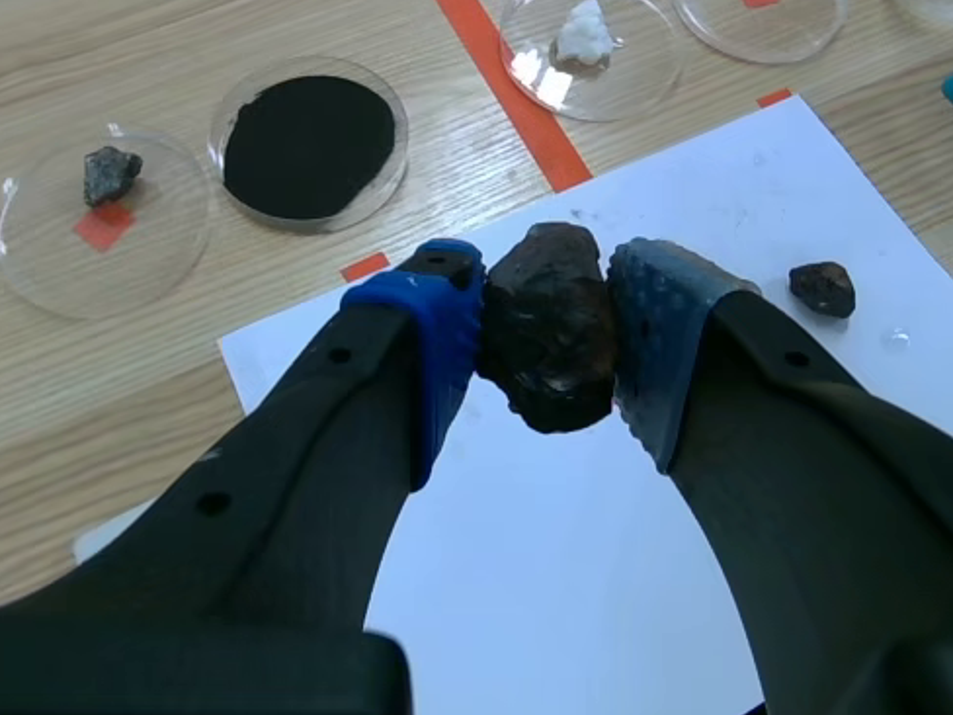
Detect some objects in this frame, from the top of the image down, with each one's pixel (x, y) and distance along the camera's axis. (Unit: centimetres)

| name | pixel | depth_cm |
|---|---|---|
| clear petri dish | [313, 145] | 35.1 |
| black powder | [305, 147] | 35.0 |

